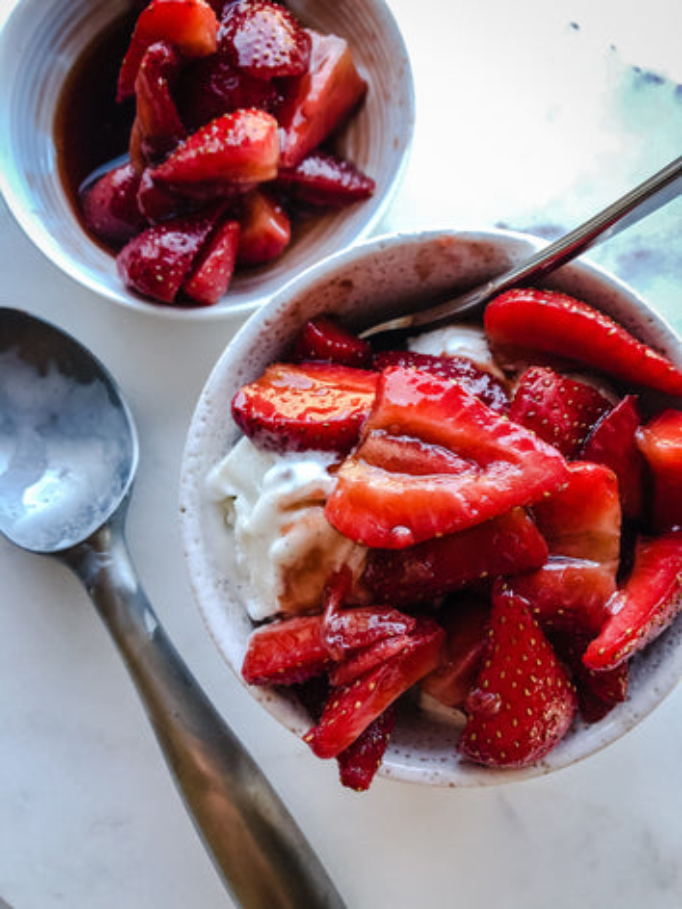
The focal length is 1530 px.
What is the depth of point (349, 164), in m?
0.388
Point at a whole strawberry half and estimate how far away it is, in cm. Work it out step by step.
Pixel: (517, 692)
Endpoints: (513, 765), (521, 597)
Apparent size = sqrt((521 - 513)^2 + (765 - 597)^2) = 168 px
Physical size ≈ 3.3 cm
Distance from the camera = focal length * physical size / apparent size = 1530 * 3.3 / 168 = 30.1 cm
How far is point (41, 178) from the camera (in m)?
0.387
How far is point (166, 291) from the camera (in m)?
0.365
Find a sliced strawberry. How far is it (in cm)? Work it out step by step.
Pixel: (430, 493)
Endpoints: (332, 492), (551, 447)
Apparent size = sqrt((551 - 332)^2 + (492 - 447)^2) = 224 px
Physical size ≈ 4.4 cm
Distance from the camera = focal length * physical size / apparent size = 1530 * 4.4 / 224 = 30.1 cm
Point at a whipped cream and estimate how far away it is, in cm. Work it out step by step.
Pixel: (282, 526)
Endpoints: (245, 438), (305, 611)
Apparent size = sqrt((305 - 245)^2 + (611 - 438)^2) = 183 px
Physical size ≈ 3.8 cm
Distance from the camera = focal length * physical size / apparent size = 1530 * 3.8 / 183 = 31.8 cm
